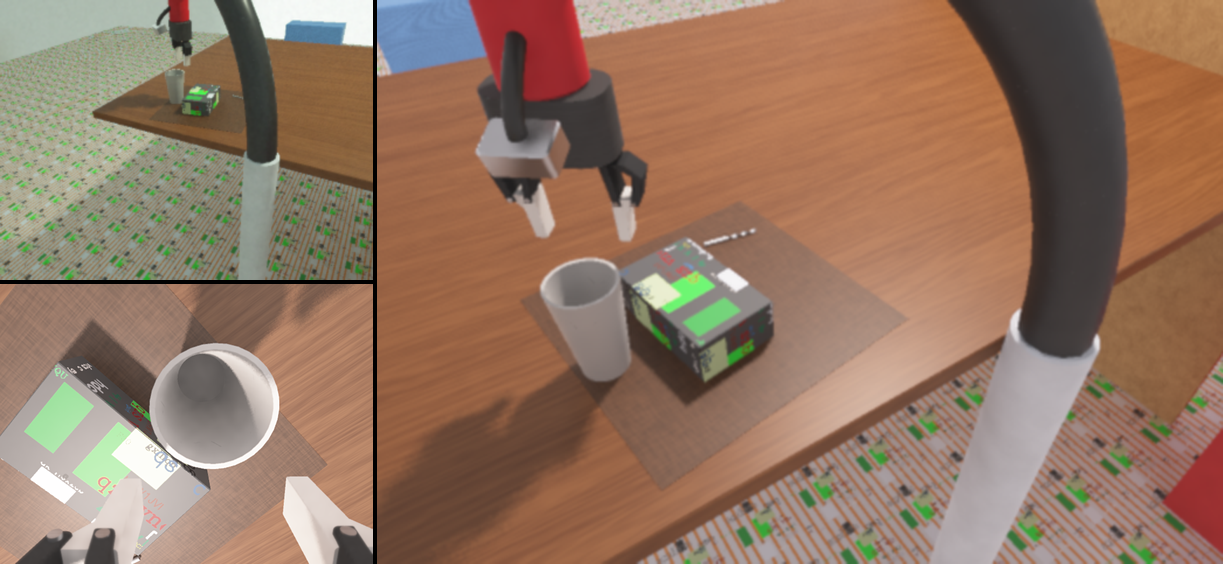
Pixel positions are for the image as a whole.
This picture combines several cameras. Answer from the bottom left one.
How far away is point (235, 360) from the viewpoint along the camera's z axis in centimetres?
18.1

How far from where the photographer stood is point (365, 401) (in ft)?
0.883

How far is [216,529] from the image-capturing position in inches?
12.27

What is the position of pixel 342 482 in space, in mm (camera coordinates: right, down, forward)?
(163, 61, 296)

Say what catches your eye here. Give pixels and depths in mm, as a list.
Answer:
- box (98, 449): 224 mm
- cup (214, 406): 244 mm

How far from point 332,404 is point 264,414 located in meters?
0.141

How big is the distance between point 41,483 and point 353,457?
29.4 cm

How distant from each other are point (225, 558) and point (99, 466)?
19.2 centimetres

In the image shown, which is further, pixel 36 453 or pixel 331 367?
pixel 331 367

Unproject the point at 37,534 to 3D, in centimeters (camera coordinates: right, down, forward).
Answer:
(-16.3, 12.0, 31.0)

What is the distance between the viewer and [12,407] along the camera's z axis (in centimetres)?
26.5

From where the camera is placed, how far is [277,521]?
0.311 m

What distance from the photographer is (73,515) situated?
11.95 inches

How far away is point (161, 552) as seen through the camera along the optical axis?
32.0cm

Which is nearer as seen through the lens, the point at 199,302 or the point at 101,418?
the point at 101,418

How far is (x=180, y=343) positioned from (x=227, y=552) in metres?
0.234

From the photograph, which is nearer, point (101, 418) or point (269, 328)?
point (101, 418)

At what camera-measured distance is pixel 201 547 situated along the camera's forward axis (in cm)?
31.9
